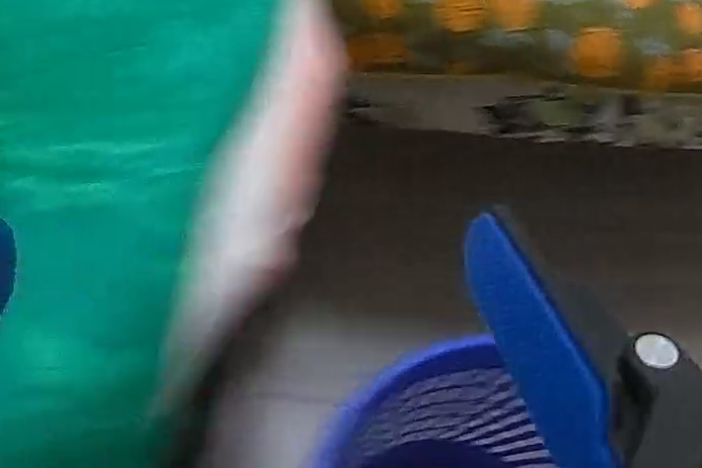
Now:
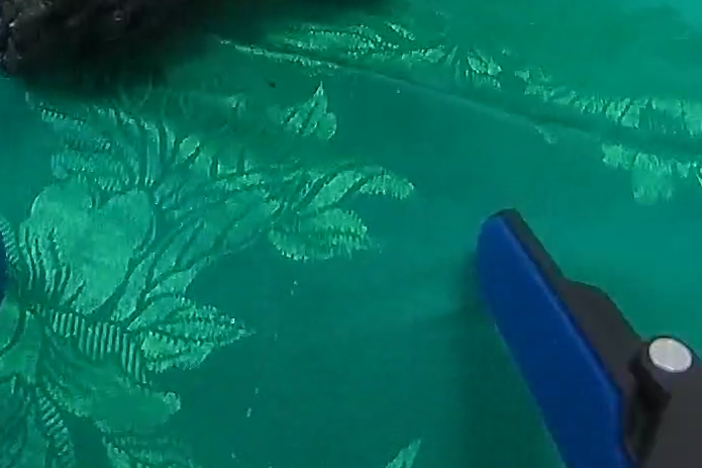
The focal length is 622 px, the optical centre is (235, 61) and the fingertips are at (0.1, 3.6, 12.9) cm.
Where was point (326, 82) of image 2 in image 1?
out of view
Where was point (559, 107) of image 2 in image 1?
[10, 157]
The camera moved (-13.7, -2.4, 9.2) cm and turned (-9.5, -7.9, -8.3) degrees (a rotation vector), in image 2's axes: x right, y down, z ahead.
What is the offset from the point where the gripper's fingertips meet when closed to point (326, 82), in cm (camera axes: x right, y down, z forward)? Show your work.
In image 1: out of view, so can't triangulate
Depth ≈ 14.5 cm
Right of the camera = (x − centre x) × depth / focal length = (326 − 235) × 14.5 / 622 = 2.1 cm
Down from the camera = (y − centre y) × depth / focal length = (82 − 61) × 14.5 / 622 = 0.5 cm
Offset = (right, down, depth) − fingertips = (2.1, 0.5, 14.5) − (0.1, 3.6, 12.9) = (2.0, -3.1, 1.6) cm
Would the fingertips close on that exact spot? no
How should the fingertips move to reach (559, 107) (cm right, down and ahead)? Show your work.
In image 1: (10, 157)
Lens distortion: too large to triangulate
Depth ≈ 14.0 cm
Right of the camera ≈ 8.1 cm
Down from the camera ≈ 1.2 cm
Offset = (right, down, depth) − fingertips = (8.1, 1.2, 14.0) − (0.1, 3.6, 12.9) = (8.0, -2.4, 1.1) cm
Would the fingertips close on that exact spot? no
